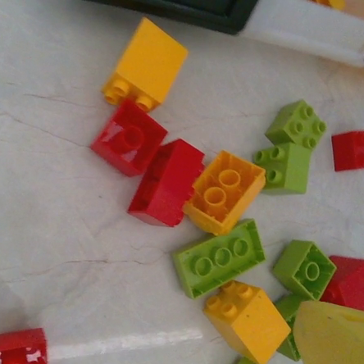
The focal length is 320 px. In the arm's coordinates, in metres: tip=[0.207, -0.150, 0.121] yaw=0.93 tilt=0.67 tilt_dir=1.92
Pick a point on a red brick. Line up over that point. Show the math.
Red brick: pixel (14, 361)
Spot straight below the gripper: (68, 273)
Gap right in the image ≈ -0.031 m
Gap up in the image ≈ -0.038 m
Image right, in the arm's axes = (cos(yaw), sin(yaw)) = (cos(0.93), sin(0.93)) = (0.598, 0.802)
Image up, in the arm's axes = (-sin(yaw), cos(yaw)) = (-0.802, 0.598)
Move = gap right * image right + gap up * image up = -0.031 * (0.598, 0.802) + (-0.038) * (-0.802, 0.598) = (0.012, -0.048) m
New position = tip + move = (0.207, -0.150) + (0.012, -0.048) = (0.219, -0.198) m
Distance to move = sqrt(0.012^2 + (-0.048)^2) = 0.049 m
Lined up before moving (within 0.02 m)? 0.049 >= 0.02, so no
